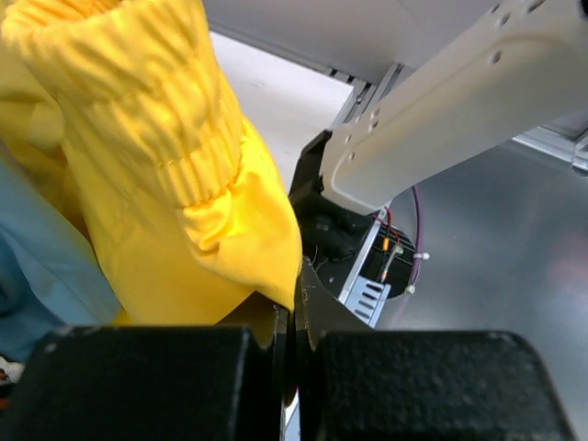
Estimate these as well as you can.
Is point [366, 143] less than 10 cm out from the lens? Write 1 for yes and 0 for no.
0
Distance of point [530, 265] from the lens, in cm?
41.2
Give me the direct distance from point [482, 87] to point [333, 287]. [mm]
265
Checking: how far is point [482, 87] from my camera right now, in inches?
6.7
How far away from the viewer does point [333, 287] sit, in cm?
39.2
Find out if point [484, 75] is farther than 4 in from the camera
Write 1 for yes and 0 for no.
1
